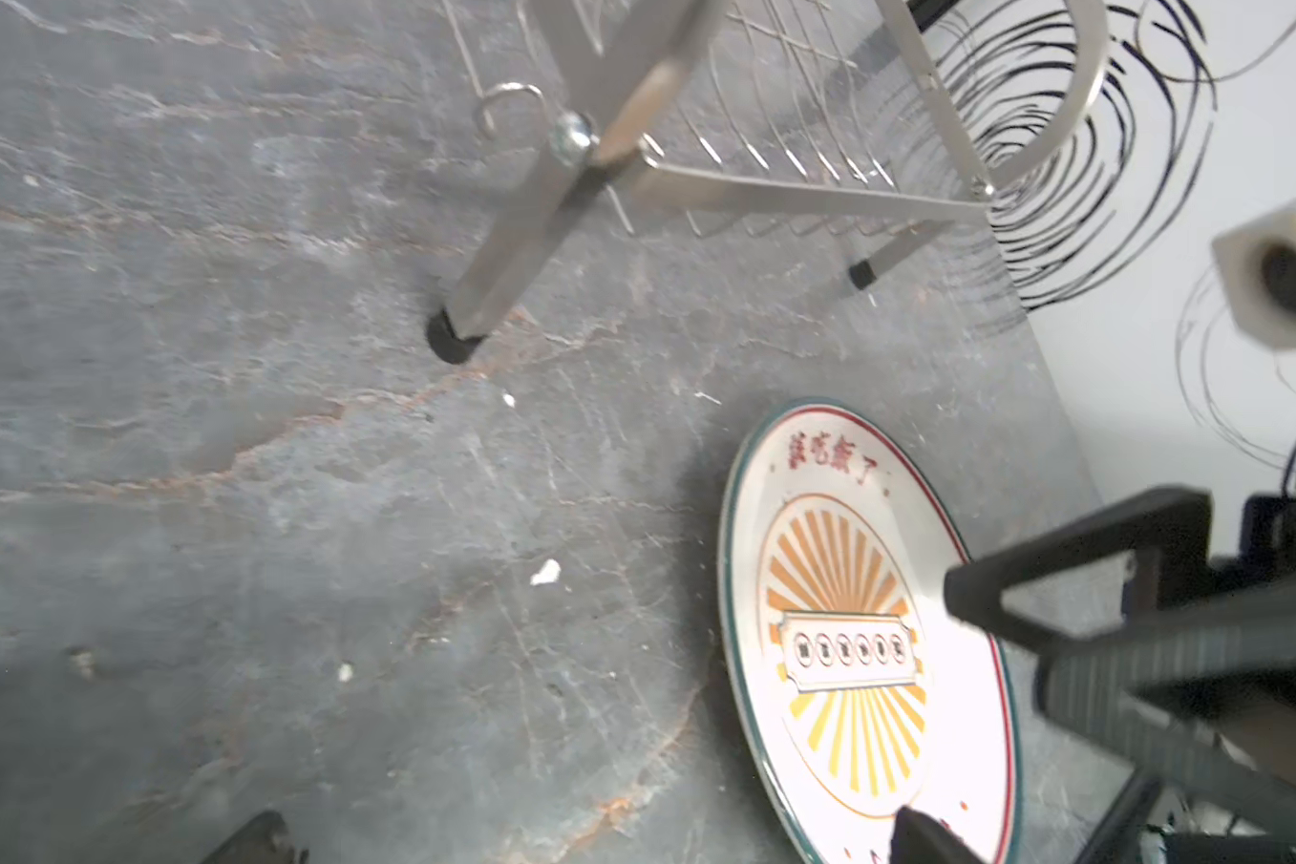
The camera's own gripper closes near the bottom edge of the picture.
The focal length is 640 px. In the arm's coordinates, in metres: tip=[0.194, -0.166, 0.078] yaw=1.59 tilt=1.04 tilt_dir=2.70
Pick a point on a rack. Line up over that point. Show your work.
Rack: at (654, 37)
Where the gripper would land: (391, 820)
Gap right in the image ≈ -0.007 m, after correcting for the viewing angle (in raw pixels, the point is right of the landing spot)
Gap up in the image ≈ 0.125 m
Image right, in the arm's axes = (cos(yaw), sin(yaw)) = (cos(1.59), sin(1.59)) = (-0.019, 1.000)
Image up, in the arm's axes = (-sin(yaw), cos(yaw)) = (-1.000, -0.019)
Move = gap right × image right + gap up × image up = -0.007 × (-0.019, 1.000) + 0.125 × (-1.000, -0.019) = (-0.125, -0.009) m
Target = tip + move = (0.194, -0.166) + (-0.125, -0.009) = (0.069, -0.175) m
Distance to move = √((-0.125)² + (-0.009)²) = 0.125 m
Lined up before the move (within 0.02 m)? 0.125 ≥ 0.02, so no
